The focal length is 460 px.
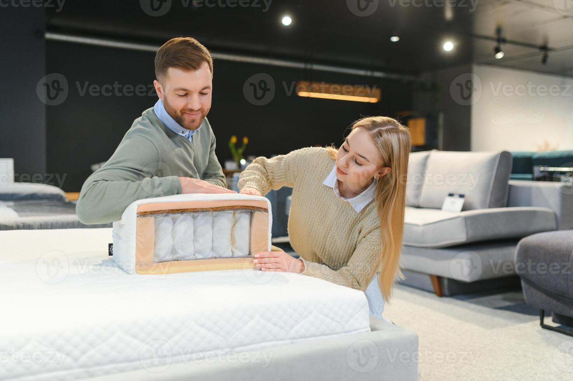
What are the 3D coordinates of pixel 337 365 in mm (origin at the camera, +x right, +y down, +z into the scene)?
(113, 392, 1041)

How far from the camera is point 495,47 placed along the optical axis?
7926 millimetres

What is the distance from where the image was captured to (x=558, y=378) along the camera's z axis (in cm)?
196

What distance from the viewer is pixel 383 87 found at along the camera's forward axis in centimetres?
1053

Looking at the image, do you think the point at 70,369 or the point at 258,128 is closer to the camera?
the point at 70,369

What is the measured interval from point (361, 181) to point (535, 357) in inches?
55.5

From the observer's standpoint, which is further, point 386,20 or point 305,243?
point 386,20

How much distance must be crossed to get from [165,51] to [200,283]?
66 centimetres

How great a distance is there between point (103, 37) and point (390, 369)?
310 inches

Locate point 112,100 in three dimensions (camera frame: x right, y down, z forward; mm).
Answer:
(-2947, -1516, 7855)

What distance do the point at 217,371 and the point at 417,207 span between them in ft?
11.4

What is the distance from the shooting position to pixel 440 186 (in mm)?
3922

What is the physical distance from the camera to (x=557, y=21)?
22.7 ft

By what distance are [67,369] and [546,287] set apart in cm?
246

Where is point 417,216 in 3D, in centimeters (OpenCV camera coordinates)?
(101, 20, 358)

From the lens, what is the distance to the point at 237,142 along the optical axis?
9125 millimetres

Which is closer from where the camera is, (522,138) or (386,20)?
(386,20)

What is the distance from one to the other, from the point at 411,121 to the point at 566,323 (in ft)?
26.7

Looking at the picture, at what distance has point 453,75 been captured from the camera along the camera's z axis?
32.9 ft

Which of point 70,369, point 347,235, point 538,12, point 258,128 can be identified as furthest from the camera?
point 258,128

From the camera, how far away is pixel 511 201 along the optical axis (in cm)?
372

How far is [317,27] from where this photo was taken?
7.11 m

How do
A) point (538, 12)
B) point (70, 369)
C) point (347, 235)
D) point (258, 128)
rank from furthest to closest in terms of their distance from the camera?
1. point (258, 128)
2. point (538, 12)
3. point (347, 235)
4. point (70, 369)
